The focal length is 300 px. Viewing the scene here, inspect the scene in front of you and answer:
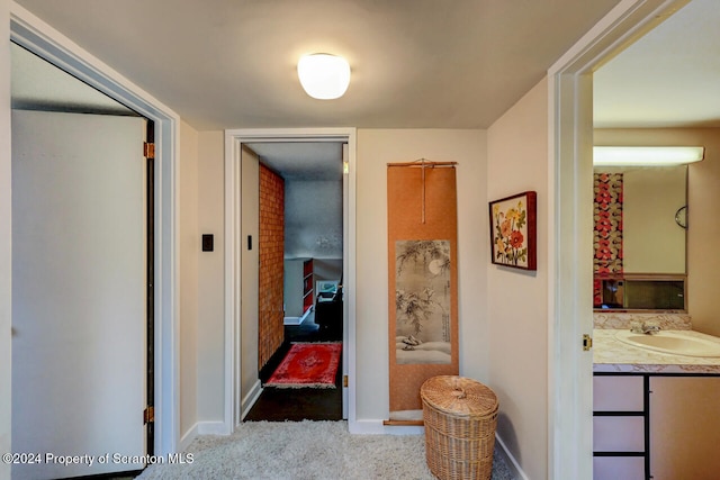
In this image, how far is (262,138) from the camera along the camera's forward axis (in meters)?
2.15

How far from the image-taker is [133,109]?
1.68m

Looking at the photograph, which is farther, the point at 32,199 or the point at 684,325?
the point at 684,325

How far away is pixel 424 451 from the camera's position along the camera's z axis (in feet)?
6.34

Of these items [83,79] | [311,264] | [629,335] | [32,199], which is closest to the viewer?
[83,79]

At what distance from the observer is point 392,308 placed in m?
2.13

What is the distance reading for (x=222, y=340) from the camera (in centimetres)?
213

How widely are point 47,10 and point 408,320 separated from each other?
7.46 ft

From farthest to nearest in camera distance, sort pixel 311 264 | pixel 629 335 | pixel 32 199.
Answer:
pixel 311 264
pixel 629 335
pixel 32 199

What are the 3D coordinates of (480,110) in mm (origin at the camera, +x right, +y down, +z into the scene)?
(743, -795, 1816)

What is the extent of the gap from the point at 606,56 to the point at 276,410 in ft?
9.74

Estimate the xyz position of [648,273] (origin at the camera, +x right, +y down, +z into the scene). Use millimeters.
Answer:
(1952, 228, 1999)

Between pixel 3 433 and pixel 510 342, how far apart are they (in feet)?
7.31

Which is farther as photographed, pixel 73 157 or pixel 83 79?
pixel 73 157

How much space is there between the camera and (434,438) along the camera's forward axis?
1686 mm

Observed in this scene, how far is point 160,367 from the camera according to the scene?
183 cm

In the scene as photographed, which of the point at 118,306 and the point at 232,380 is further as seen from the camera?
the point at 232,380

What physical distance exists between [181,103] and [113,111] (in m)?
0.57

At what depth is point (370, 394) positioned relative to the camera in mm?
2131

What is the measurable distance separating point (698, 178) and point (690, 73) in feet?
2.97

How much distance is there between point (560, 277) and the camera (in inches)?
52.8

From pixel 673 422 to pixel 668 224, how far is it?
4.09 ft

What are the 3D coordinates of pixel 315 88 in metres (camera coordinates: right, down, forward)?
(-0.19, -0.66, 1.29)
